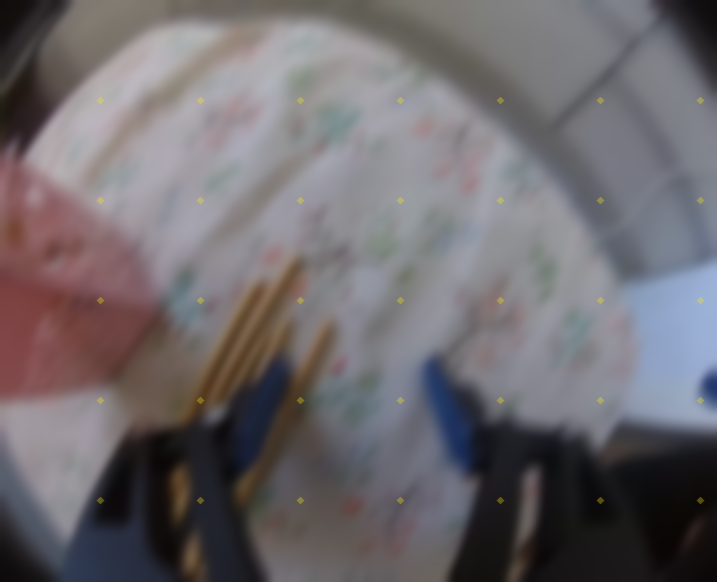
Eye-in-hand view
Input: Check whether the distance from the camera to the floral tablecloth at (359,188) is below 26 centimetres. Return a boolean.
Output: true
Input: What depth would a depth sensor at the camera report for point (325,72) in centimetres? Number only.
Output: 14.6
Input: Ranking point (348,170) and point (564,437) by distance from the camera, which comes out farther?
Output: point (348,170)
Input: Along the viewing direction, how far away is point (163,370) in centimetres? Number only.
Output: 11.0
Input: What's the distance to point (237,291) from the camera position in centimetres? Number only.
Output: 12.0
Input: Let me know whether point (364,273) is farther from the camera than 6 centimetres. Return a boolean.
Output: true
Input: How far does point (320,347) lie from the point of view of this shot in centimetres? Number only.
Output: 12.1
